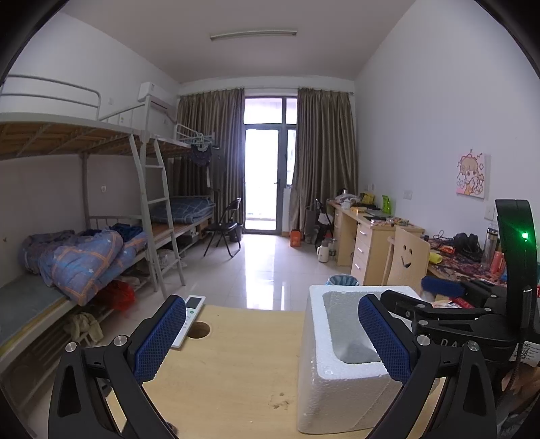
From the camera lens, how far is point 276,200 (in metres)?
3.731

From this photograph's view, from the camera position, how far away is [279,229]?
12.583 ft

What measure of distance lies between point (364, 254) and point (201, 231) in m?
2.440

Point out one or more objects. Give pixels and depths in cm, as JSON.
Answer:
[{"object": "floor", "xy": [263, 266], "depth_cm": 250.8}, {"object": "table", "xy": [236, 354], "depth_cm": 34.7}]

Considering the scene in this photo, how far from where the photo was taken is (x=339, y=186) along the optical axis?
11.238ft

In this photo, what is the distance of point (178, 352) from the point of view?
0.331 m

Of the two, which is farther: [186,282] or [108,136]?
[186,282]

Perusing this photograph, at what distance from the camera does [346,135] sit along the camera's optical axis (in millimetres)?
3175

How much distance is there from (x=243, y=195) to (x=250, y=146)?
915mm

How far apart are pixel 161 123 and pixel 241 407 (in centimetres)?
396.5

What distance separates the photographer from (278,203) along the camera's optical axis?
3731 millimetres

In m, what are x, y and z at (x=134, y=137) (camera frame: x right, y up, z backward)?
(-1.164, 0.825, -1.342)

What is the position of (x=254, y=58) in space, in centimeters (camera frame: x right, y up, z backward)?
(-27.1, 288.3, -249.0)

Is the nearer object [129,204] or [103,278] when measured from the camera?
[103,278]

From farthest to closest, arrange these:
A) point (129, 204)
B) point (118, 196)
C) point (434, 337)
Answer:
point (129, 204), point (118, 196), point (434, 337)

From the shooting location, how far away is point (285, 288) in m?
2.018

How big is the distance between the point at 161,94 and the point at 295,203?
3.014 metres

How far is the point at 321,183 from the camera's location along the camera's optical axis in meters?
3.390
